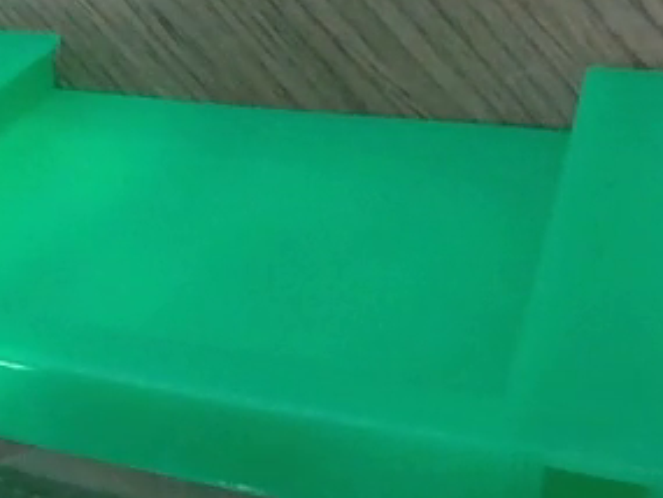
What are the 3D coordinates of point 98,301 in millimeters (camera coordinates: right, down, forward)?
(-24, 5, 101)

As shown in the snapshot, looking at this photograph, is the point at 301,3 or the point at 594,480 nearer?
the point at 594,480

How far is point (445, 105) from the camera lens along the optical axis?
14.5cm

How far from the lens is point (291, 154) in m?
0.135

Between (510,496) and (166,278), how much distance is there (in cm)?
4.4

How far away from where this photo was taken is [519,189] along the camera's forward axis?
0.127m

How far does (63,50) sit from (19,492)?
0.082 m

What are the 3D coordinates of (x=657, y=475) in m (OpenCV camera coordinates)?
(0.023, 0.016, 0.075)

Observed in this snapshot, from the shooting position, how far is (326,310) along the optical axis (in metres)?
0.102

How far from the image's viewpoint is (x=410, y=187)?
127mm

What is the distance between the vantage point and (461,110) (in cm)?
14.5

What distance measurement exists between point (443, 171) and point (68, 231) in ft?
0.157

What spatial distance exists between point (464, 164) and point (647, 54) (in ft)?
0.086

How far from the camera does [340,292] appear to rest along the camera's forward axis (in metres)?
0.105

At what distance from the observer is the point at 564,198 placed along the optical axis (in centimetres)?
10.8

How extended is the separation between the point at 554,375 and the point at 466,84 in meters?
0.067

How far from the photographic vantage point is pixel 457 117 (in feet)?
0.478

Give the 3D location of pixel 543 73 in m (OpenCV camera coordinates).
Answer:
(0.027, -0.023, 0.140)

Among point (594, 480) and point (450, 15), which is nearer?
point (594, 480)
